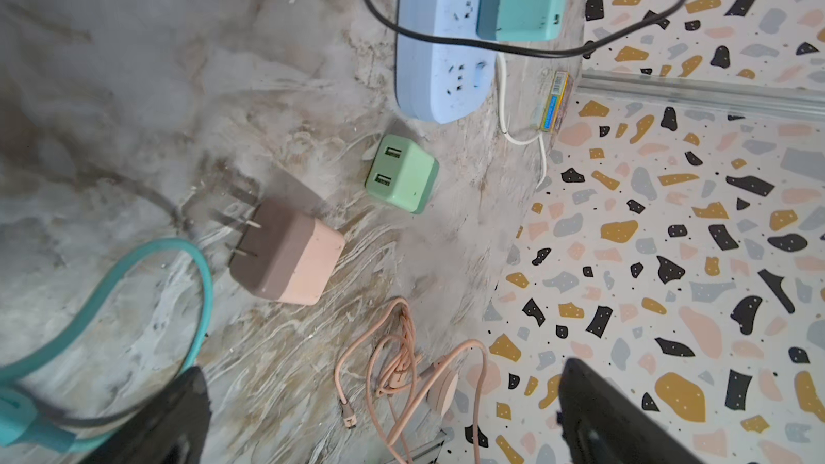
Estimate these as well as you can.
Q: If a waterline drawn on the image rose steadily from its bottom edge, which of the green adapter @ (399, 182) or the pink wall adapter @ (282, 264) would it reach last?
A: the green adapter
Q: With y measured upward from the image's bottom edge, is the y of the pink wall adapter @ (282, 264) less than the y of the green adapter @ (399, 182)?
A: yes
